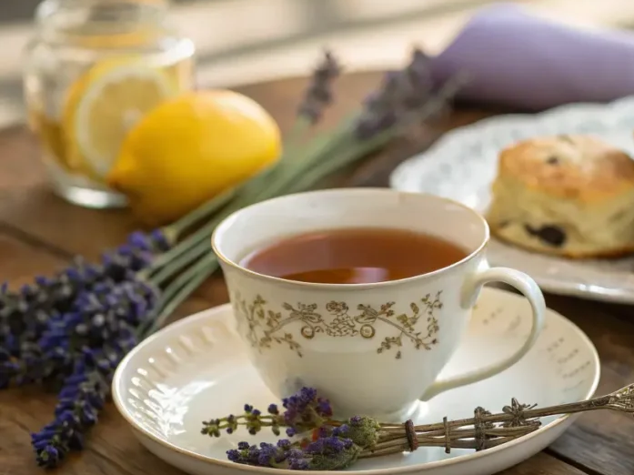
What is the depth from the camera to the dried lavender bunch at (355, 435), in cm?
81.0
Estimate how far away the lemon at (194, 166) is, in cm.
104.7
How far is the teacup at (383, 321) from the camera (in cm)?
82.2
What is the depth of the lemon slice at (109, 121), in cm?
107.6
